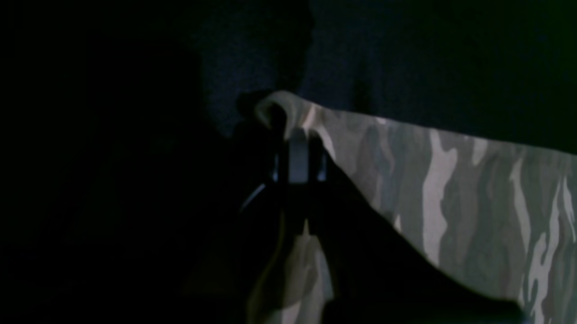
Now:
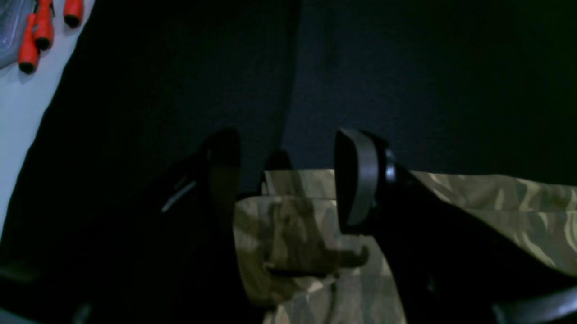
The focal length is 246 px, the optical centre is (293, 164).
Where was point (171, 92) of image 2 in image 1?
out of view
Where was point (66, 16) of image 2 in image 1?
out of view
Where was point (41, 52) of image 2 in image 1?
out of view
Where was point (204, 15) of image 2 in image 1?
out of view
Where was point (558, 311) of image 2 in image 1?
on the gripper
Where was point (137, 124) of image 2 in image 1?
out of view
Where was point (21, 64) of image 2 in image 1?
out of view
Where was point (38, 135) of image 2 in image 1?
out of view
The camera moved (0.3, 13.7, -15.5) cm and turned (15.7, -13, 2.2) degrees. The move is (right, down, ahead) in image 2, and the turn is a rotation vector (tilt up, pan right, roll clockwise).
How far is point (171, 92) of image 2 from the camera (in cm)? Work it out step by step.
Match in image 1: out of view, so can't triangulate
Estimated depth ~ 23.6 cm
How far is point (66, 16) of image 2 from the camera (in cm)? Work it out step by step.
Match in image 1: out of view, so can't triangulate
Estimated depth ~ 24.8 cm
